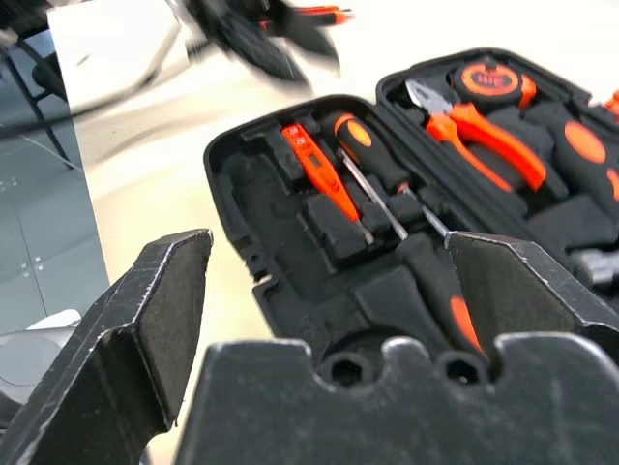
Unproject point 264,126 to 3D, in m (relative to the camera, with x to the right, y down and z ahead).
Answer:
(-0.032, -0.082, 0.301)

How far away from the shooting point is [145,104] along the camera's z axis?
37.8cm

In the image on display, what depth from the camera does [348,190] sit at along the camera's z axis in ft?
0.86

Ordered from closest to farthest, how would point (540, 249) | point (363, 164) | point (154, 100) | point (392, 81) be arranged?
point (540, 249) → point (363, 164) → point (392, 81) → point (154, 100)

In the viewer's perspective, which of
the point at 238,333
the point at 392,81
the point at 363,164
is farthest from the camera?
the point at 392,81

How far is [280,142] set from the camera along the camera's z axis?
29.1 centimetres

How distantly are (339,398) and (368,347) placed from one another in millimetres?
160

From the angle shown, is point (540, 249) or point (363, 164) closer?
point (540, 249)

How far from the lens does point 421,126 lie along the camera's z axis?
0.29 meters

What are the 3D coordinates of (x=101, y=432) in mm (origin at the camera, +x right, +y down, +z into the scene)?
(-30, 30, 56)

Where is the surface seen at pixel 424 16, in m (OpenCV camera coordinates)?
(0.145, -0.260, 0.464)

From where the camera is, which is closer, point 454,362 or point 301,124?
point 454,362

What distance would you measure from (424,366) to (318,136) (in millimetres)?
271

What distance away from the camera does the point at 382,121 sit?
292 mm

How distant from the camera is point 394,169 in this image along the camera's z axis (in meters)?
0.27

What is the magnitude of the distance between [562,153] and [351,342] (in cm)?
19.6

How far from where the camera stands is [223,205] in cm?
25.3

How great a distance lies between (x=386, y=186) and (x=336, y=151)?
50 millimetres

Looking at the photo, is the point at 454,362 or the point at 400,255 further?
the point at 400,255

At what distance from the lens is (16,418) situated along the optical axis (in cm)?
4.9

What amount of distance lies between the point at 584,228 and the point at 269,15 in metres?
0.25

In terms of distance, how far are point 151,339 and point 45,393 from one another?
0.051 ft

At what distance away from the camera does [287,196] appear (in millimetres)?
278
